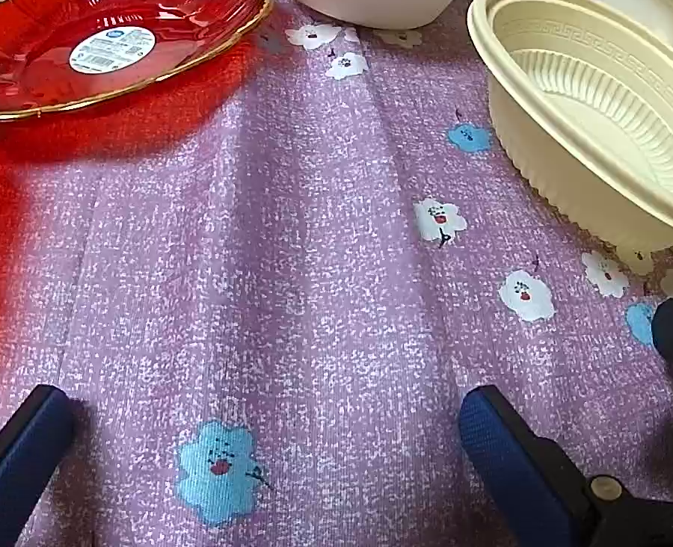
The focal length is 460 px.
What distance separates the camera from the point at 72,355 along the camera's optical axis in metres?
0.108

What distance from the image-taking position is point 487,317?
0.132 m

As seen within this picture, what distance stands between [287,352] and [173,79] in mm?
124

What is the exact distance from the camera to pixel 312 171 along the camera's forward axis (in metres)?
0.149

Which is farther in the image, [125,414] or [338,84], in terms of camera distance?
[338,84]

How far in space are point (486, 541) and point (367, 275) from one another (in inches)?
3.16

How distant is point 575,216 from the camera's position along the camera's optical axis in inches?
5.62

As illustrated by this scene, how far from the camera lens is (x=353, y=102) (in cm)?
16.5

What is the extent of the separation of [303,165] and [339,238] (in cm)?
3.1

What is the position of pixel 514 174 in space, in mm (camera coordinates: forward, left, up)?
(164, -69, 37)

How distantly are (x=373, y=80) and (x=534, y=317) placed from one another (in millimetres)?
112

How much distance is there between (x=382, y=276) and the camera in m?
0.130

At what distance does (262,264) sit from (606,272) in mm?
122

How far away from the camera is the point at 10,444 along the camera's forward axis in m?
0.070

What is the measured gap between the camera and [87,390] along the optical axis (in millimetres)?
104

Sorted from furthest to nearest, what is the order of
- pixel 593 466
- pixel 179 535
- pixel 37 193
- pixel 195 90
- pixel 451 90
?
1. pixel 451 90
2. pixel 195 90
3. pixel 37 193
4. pixel 593 466
5. pixel 179 535

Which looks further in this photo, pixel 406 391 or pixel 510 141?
pixel 510 141

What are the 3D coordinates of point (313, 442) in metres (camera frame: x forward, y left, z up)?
(0.105, 0.005, -0.040)

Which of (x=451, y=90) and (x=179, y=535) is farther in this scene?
(x=451, y=90)

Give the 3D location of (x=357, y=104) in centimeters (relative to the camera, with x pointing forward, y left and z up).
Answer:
(16.4, -0.9, 6.3)

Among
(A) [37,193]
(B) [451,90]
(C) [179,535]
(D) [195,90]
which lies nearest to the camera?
(C) [179,535]

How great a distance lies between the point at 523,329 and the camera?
0.131 meters

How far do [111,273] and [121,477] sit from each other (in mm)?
60
